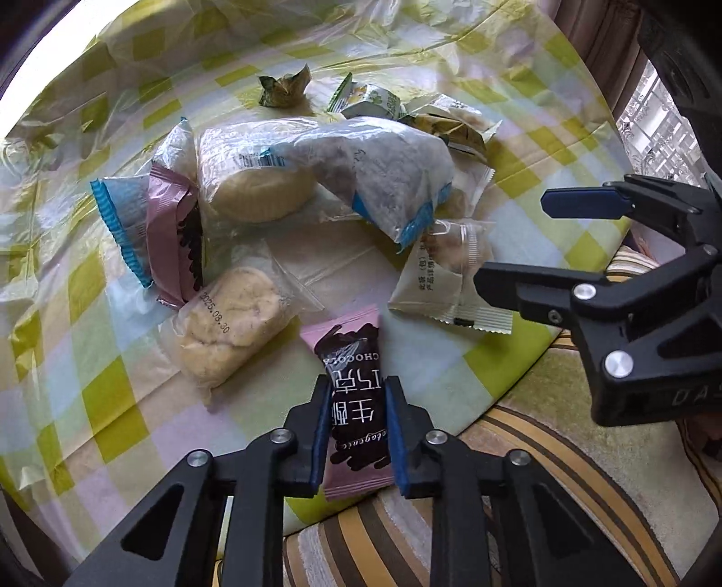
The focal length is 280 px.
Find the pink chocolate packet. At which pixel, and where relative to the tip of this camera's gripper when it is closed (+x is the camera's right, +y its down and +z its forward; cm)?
[356,393], offset (0.0, -0.2, -2.4)

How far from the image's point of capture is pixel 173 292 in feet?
0.408

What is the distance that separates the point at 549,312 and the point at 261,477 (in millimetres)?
92

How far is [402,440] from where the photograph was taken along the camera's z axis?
0.079 m

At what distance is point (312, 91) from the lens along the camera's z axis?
8.29 inches

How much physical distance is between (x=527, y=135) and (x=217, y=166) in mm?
283

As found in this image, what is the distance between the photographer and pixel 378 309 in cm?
13.8

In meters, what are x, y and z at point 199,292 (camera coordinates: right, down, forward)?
(-0.080, -0.010, 0.125)

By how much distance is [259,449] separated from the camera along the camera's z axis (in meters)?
0.070

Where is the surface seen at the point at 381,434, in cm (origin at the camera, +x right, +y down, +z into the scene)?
(1.0, 4.8, 10.2)

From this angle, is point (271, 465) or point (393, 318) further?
point (393, 318)

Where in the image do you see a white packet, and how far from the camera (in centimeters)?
(445, 280), 12.2 centimeters

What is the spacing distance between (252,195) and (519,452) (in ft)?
0.501

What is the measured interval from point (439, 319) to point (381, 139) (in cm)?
8.7

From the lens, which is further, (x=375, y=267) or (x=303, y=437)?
(x=375, y=267)

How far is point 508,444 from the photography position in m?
0.100

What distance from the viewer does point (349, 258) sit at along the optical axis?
0.148 metres

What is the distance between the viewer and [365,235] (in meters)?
0.153
